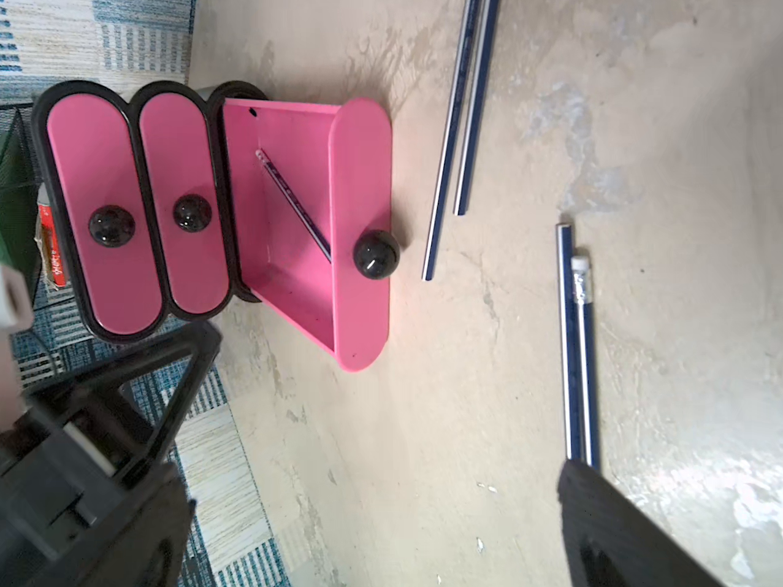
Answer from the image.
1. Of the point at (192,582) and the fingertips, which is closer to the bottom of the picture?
The point at (192,582)
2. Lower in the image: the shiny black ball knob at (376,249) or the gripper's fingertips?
The gripper's fingertips
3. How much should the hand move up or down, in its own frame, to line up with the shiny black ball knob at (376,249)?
Down by 1.1 inches
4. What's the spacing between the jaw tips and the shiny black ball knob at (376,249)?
About 7.0 inches
